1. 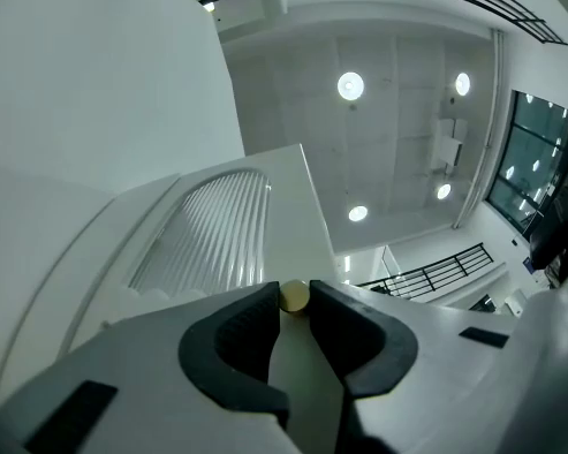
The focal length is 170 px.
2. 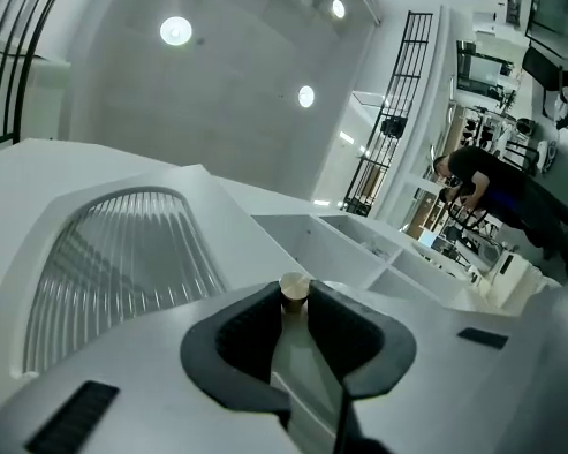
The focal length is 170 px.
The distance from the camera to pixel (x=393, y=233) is 2.05 m.
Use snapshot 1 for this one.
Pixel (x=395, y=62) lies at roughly 2.79 m from the camera.
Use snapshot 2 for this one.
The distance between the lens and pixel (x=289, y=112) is 5.00 m.
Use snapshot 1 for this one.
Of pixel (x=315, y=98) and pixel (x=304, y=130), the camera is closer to pixel (x=315, y=98).
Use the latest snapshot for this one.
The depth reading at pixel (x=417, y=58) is 2.66 m.
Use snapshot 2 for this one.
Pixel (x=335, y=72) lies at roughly 4.50 m from the camera.
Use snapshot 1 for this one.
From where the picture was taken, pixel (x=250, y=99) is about 3.82 m away.
